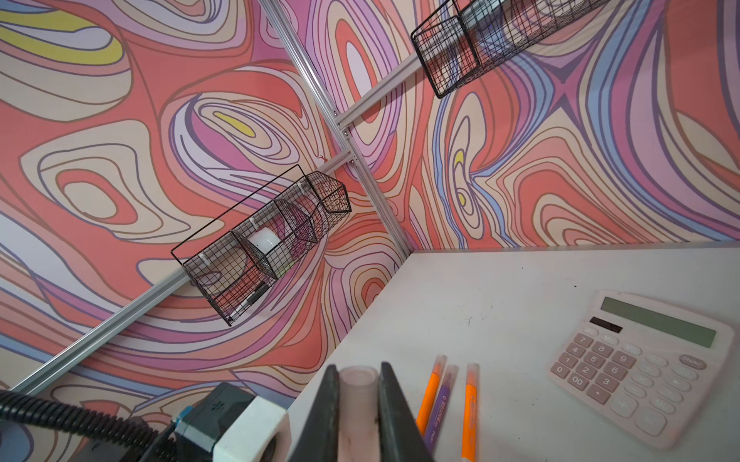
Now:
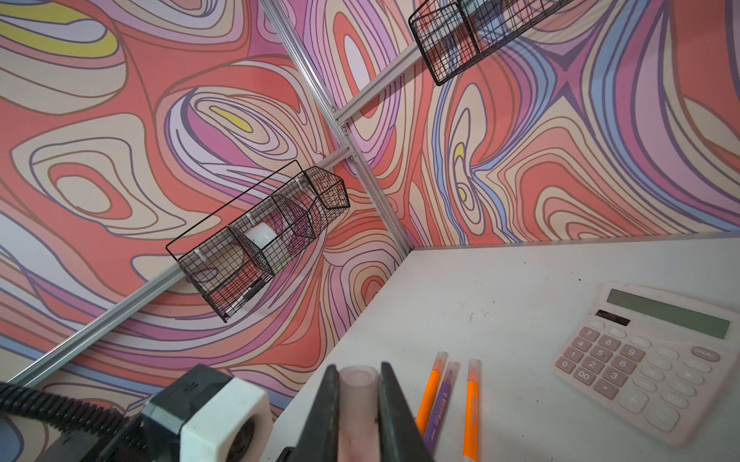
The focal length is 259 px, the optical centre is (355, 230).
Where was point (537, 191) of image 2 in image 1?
[535, 198]
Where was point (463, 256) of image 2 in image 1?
[462, 260]
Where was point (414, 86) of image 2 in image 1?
[415, 93]
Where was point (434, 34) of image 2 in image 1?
[435, 47]
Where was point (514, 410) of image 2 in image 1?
[510, 414]
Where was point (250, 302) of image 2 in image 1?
[254, 306]
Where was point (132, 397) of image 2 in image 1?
[138, 399]
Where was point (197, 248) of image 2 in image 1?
[201, 253]
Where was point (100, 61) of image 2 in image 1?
[106, 68]
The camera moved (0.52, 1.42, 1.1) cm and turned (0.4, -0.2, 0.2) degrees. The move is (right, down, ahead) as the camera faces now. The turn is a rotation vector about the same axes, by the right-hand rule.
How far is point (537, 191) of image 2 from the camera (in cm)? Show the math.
Same point in image 1: (535, 198)
Lens distortion: small
With the camera's turn undone = (535, 198) rotated by (-0.4, 0.2, -0.2) degrees = (536, 199)
Disparity in y = 199 - 191 = 8 px, too small to triangulate
Depth by eye ≈ 53.5 cm
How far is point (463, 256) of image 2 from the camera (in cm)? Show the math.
Same point in image 1: (462, 260)
Lens distortion: small
With the camera's turn undone = (462, 260) rotated by (-0.4, 0.2, -0.2) degrees = (463, 262)
Disparity in y = 262 - 256 = 6 px, too small to triangulate
Depth by eye ≈ 67.0 cm
